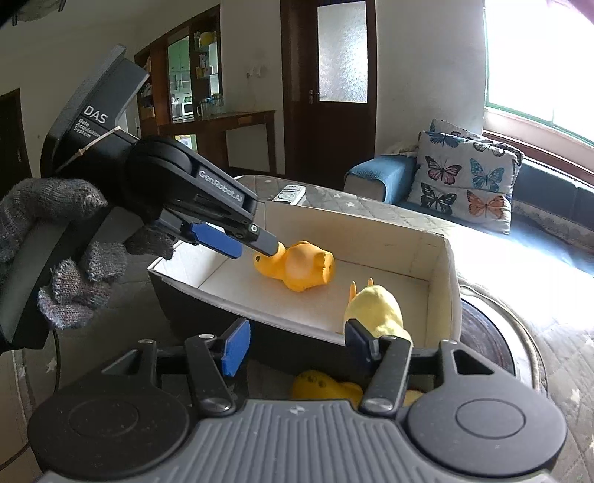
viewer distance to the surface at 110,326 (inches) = 10.7
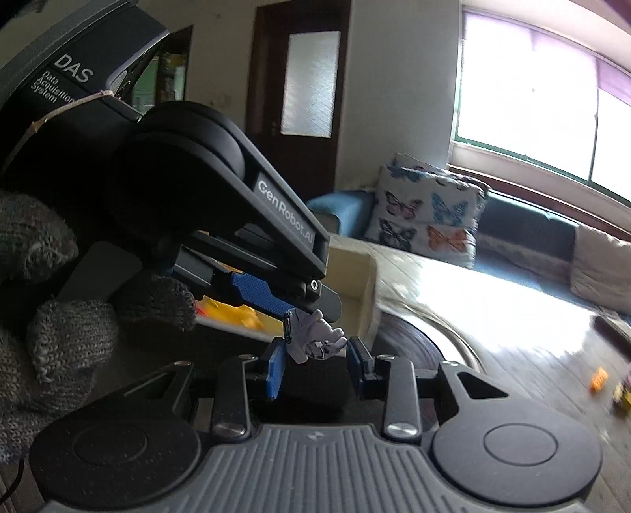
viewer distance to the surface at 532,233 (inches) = 56.1
